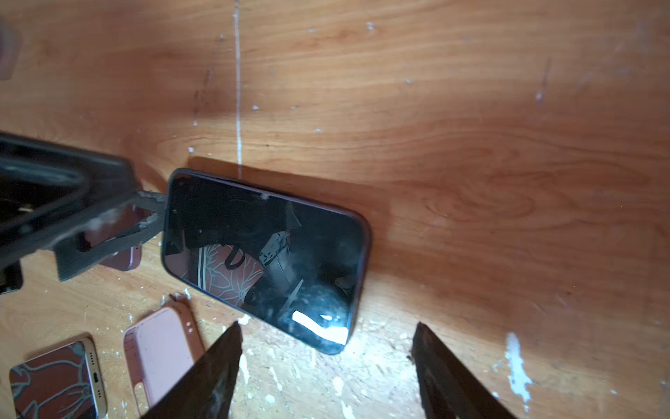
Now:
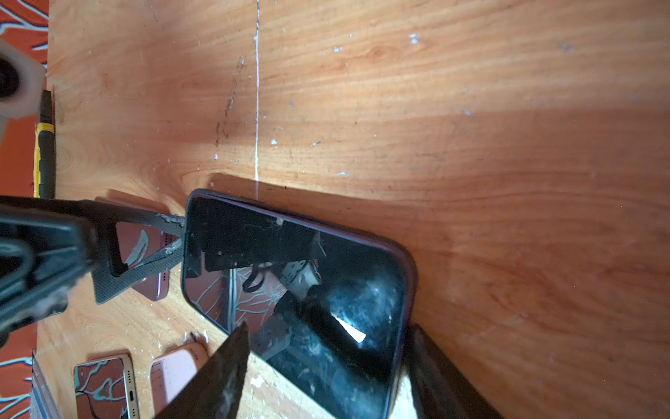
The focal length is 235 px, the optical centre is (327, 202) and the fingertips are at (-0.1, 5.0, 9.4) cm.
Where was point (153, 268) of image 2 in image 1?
[126, 242]
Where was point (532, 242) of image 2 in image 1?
[449, 166]
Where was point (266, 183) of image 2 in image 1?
[248, 144]
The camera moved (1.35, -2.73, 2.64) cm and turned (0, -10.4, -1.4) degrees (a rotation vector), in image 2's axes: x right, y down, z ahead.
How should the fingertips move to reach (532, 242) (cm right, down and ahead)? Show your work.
Match in image 1: (449, 166)
Lens distortion: small
With the camera's turn undone = (449, 166) rotated by (0, 10.4, 1.4) degrees = (511, 165)
Parallax in y = 165 - 242 = -77 px
Pixels from centre = 165 - 202 = -37 px
Depth = (focal length · move down - pixels from centre · move ahead) / parallax = (235 · (-2.73) - (-37) · 2.64) / (-77) = (-641.55 - (-97.68)) / (-77) = -543.87 / (-77) = 7.1 cm
Right of the camera = (x - centre x) · depth / focal length = (532 - 327) · 7.1 / 235 = 6.2 cm
Down from the camera = (y - centre y) · depth / focal length = (242 - 202) · 7.1 / 235 = 1.2 cm
Offset = (right, down, depth) - fingertips = (6.2, 1.2, 7.1) - (-0.1, 5.0, 9.4) = (6.3, -3.8, -2.3) cm
Between the fingers? no
